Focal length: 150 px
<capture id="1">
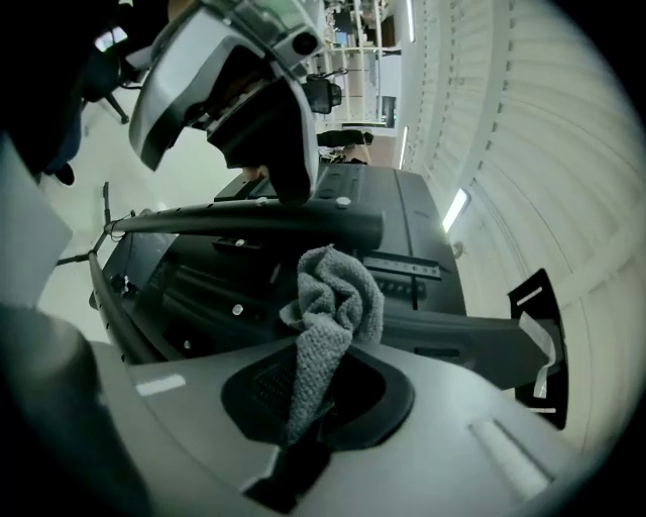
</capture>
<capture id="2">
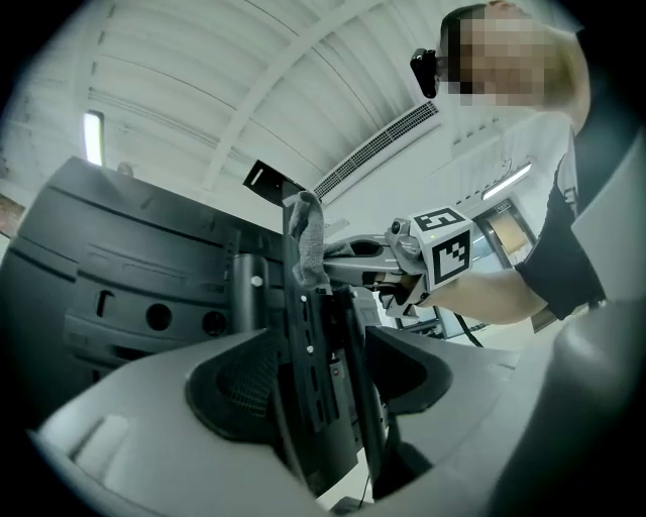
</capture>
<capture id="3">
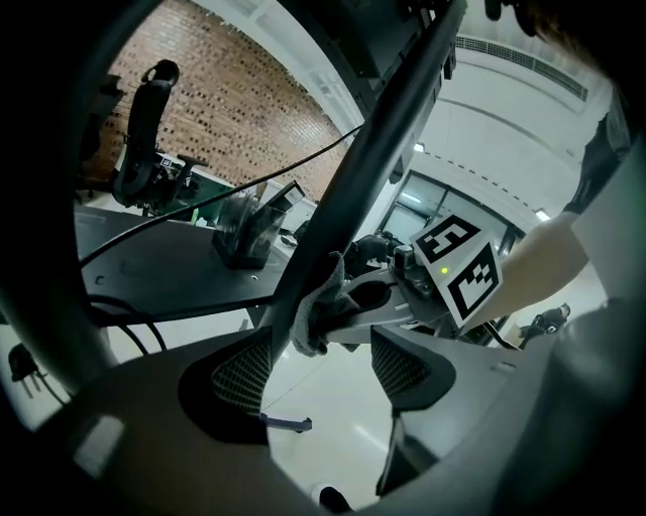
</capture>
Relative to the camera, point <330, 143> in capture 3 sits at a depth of 2.795 meters.
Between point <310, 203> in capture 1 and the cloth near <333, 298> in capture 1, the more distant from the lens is point <310, 203> in capture 1.
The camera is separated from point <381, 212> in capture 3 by 3.244 meters.
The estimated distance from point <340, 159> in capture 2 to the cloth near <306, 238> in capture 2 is 1.673 meters.
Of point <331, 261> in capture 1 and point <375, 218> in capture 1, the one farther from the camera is point <375, 218> in capture 1.
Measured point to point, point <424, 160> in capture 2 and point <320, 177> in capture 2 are 1.129 meters apart.
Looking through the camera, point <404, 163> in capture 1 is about 3.494 meters away.
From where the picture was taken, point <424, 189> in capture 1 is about 0.426 meters away.
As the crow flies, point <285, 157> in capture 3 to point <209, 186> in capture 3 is 1.496 meters.
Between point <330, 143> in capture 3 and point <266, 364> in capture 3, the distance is 3.629 meters.
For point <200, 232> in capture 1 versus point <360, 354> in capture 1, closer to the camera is point <360, 354> in capture 1.
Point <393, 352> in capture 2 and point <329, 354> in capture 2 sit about 0.259 meters from each other.
